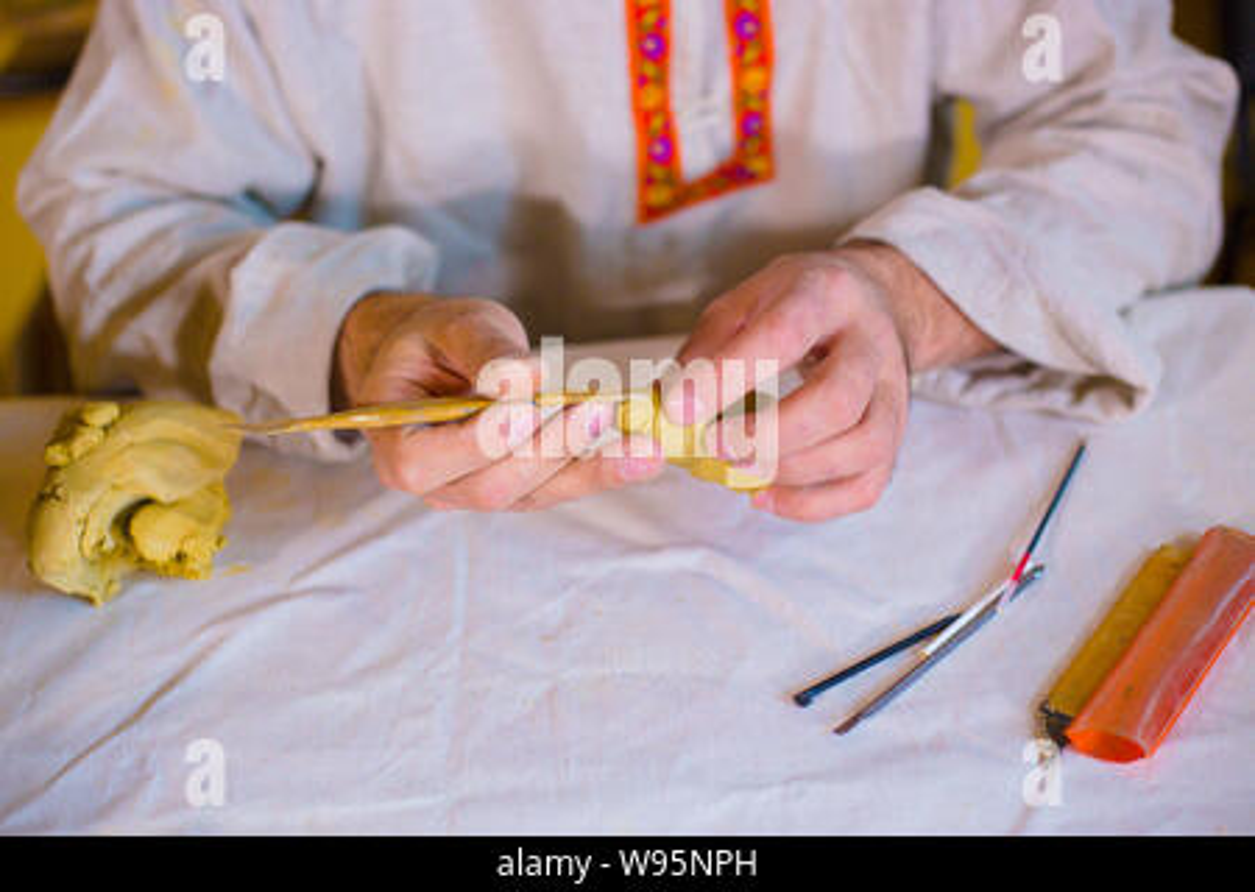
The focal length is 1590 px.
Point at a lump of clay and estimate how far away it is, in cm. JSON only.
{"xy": [132, 494], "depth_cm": 72.9}
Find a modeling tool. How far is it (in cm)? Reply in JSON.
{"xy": [414, 413], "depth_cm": 67.9}
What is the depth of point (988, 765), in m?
0.64
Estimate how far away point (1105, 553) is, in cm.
72.7
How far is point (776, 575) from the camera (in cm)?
73.5
